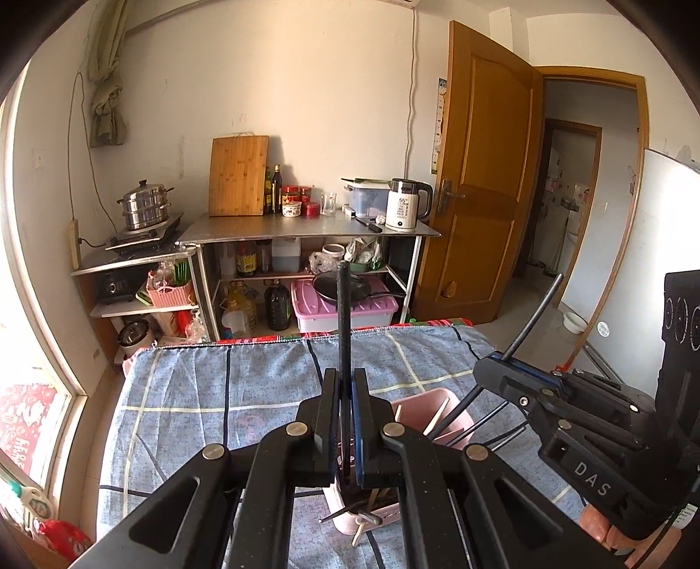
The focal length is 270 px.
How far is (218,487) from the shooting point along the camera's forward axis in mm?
57

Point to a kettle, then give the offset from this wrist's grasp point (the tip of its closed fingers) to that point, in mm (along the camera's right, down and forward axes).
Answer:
(407, 204), offset (273, -496, 1002)

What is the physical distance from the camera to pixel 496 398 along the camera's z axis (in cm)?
42.5

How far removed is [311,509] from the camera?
0.857 ft

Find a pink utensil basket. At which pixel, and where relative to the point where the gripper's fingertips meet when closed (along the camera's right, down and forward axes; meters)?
(431, 409), offset (0.096, 0.082, 0.148)

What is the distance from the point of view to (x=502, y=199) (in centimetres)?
135.0

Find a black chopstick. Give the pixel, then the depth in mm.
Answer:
(342,307), 107 mm

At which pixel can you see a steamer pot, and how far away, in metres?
(145, 206), 0.912 metres

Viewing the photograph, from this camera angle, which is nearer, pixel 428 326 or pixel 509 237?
pixel 428 326

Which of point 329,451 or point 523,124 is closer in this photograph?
point 329,451

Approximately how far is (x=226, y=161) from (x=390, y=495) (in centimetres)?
150.7

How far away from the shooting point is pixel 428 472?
0.061m

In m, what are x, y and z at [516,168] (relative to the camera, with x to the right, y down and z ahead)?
(1.044, -0.849, 1.250)

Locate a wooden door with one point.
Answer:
(486, 188)

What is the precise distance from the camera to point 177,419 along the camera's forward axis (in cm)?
34.0

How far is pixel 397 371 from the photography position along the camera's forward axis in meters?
0.484

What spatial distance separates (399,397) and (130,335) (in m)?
1.485

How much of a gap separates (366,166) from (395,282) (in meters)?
0.710

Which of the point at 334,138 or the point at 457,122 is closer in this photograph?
the point at 457,122

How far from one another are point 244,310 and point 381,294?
0.775m

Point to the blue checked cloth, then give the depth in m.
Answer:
(219, 377), 0.430 m

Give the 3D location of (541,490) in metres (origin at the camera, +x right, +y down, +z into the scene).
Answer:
(0.298, 0.283, 0.255)

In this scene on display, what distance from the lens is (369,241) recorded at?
4.967 ft
